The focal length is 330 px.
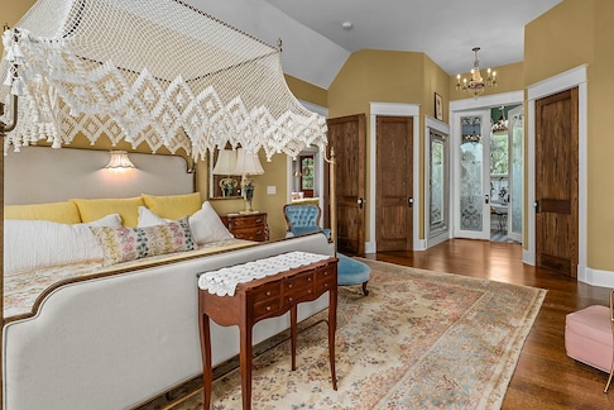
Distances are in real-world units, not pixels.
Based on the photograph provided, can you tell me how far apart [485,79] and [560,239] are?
350cm

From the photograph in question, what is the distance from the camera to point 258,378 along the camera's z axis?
2290mm

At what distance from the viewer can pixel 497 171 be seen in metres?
6.93

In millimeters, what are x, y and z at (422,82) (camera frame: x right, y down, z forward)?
(2095, -2206, 5725)

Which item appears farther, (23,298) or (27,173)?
(27,173)

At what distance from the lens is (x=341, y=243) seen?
6224mm

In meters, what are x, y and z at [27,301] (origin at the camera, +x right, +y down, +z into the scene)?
(-1.47, 0.50, 1.92)

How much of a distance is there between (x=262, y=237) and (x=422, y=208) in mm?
3016

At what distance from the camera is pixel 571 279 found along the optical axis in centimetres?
412

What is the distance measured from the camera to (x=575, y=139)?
3.99 meters

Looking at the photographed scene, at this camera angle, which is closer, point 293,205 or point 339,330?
point 339,330

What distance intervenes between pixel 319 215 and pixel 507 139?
182 inches

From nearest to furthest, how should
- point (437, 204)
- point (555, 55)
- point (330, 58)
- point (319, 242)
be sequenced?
point (319, 242) < point (555, 55) < point (330, 58) < point (437, 204)

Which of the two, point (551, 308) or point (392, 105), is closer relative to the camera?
point (551, 308)

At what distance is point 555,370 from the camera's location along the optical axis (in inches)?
88.9

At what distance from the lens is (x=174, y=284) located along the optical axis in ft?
6.06

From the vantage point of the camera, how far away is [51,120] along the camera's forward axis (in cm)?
205

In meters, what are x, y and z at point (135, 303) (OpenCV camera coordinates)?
(-0.81, 0.46, 1.69)

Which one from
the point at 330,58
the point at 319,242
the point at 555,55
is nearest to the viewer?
the point at 319,242

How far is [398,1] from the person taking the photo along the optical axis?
4066 millimetres

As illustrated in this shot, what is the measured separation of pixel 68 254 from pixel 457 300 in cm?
353

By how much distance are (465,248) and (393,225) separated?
59.6 inches

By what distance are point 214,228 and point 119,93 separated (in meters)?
1.83
